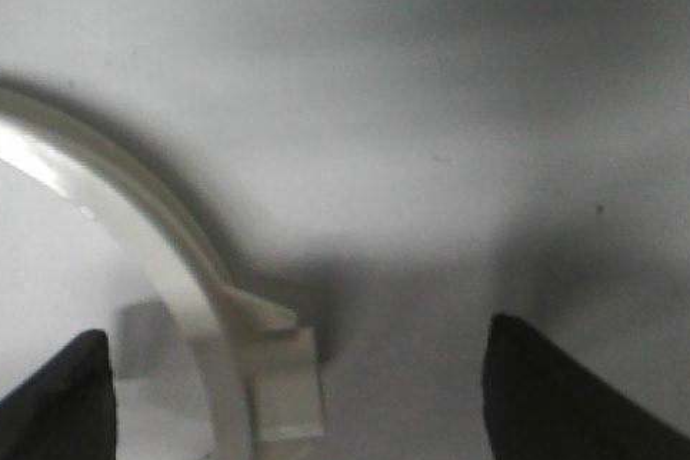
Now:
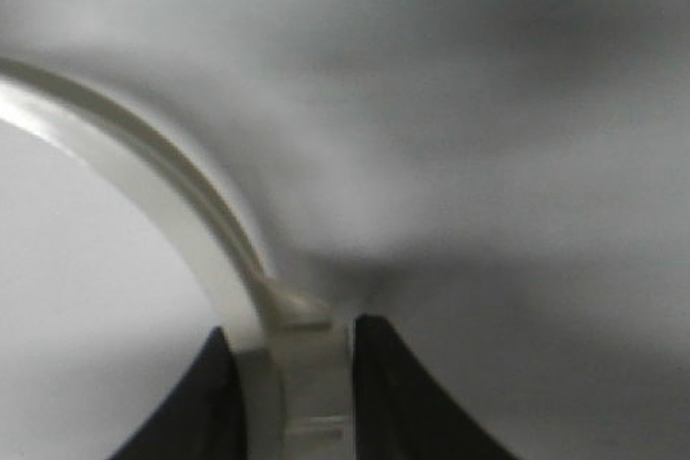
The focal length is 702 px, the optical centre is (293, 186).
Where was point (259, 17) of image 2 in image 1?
out of view
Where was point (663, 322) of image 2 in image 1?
out of view
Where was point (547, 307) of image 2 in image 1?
out of view
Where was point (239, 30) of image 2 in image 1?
out of view
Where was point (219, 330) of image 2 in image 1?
on the gripper
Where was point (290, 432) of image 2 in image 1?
moved
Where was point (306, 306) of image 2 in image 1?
moved
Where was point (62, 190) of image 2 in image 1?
out of view
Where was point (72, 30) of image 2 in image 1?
out of view
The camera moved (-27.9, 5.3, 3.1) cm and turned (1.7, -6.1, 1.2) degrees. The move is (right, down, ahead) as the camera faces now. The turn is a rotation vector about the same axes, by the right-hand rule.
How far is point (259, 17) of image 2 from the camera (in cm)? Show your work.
Match in image 1: out of view, so can't triangulate
Depth ≈ 13.0 cm
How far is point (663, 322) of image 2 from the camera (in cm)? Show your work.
Match in image 1: out of view, so can't triangulate
Depth ≈ 13.1 cm
